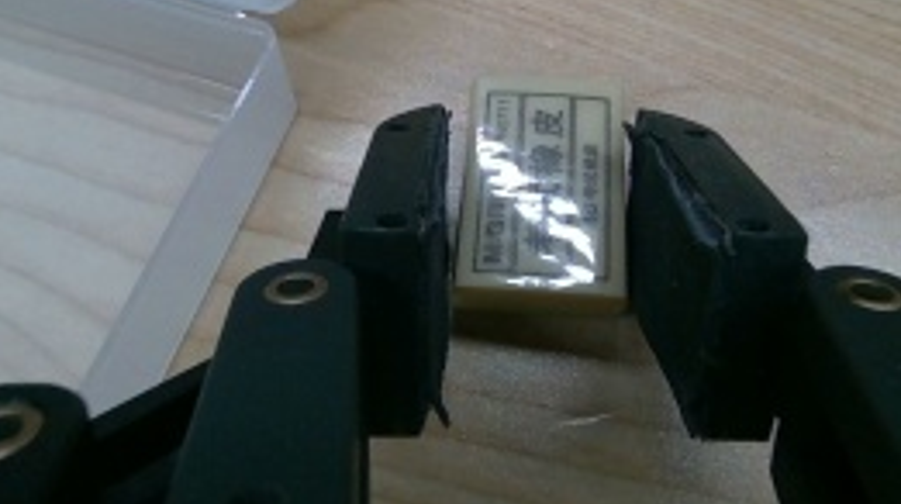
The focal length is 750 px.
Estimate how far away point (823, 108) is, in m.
0.124
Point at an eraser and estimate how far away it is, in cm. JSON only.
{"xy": [543, 250], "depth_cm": 9.0}
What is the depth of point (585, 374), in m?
0.105
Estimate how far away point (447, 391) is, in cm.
10.4
